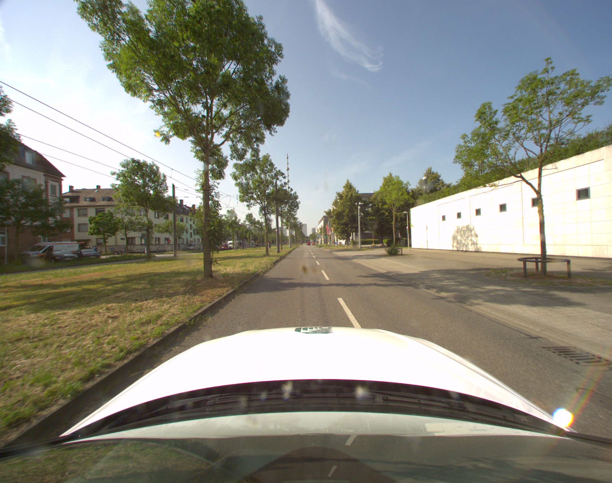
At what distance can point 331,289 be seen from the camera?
715 centimetres

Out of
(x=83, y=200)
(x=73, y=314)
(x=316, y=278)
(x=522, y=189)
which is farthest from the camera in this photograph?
(x=83, y=200)

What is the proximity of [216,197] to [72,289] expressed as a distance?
533 centimetres

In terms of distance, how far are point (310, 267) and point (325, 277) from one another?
3.53 metres

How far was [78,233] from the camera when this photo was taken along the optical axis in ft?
157

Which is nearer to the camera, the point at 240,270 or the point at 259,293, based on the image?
the point at 259,293

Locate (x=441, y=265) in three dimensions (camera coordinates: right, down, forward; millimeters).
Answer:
(6922, 1325, 12120)

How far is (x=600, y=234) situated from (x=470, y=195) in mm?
9575

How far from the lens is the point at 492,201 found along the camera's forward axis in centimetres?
1797

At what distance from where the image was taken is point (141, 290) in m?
6.88

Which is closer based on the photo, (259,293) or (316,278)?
(259,293)

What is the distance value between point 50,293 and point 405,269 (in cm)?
1322

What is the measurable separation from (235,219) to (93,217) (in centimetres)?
2533

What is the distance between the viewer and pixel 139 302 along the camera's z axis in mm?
5418

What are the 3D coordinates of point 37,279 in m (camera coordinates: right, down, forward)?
(-12.15, 1.74, 10.21)

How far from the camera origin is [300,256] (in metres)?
23.5

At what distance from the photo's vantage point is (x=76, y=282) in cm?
875

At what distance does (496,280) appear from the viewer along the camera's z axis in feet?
25.5

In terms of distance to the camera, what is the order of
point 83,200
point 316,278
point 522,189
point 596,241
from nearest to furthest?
point 316,278, point 596,241, point 522,189, point 83,200

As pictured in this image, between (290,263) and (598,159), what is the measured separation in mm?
17450

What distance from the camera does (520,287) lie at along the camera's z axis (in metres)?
6.59

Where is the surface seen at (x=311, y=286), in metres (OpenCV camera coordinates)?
(0.05, 1.53, 7.59)
